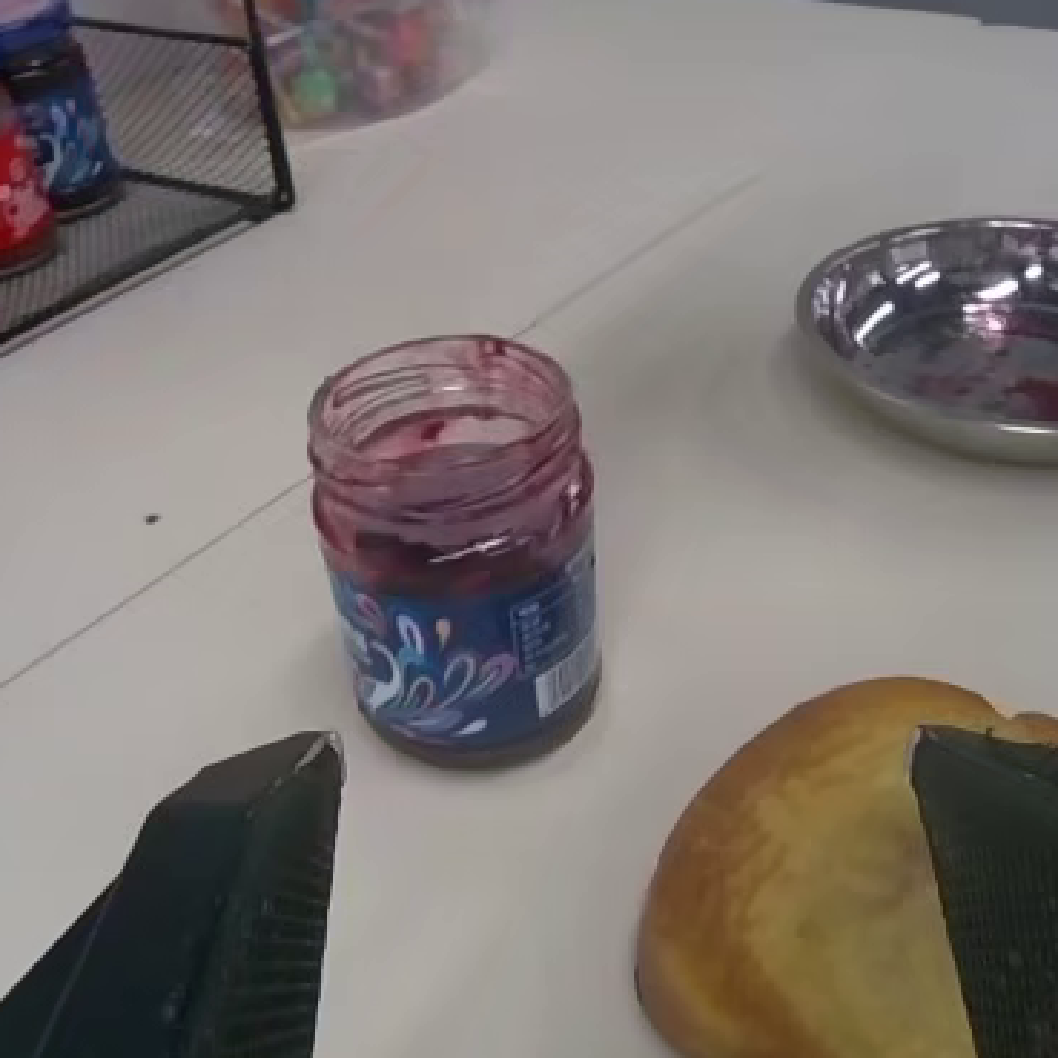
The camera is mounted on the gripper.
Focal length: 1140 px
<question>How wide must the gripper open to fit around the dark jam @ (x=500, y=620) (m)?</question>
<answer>0.052 metres</answer>
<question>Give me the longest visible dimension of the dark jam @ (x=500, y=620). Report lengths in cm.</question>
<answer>8.8 centimetres</answer>
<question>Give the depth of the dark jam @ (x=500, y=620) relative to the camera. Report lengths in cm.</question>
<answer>21.9 centimetres</answer>
